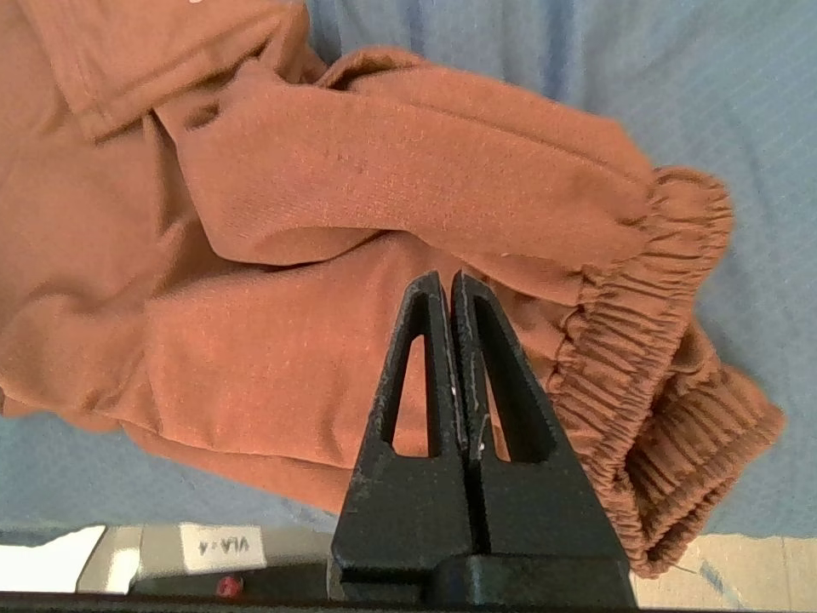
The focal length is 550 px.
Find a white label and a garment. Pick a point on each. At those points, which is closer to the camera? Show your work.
White label: at (220, 547), depth ≈ 66.8 cm
Garment: at (160, 201), depth ≈ 28.8 cm
Comparison: 28.8 < 66.8
Closer: garment
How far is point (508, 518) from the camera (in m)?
0.07
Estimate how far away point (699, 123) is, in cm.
25.4
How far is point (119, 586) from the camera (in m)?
0.69
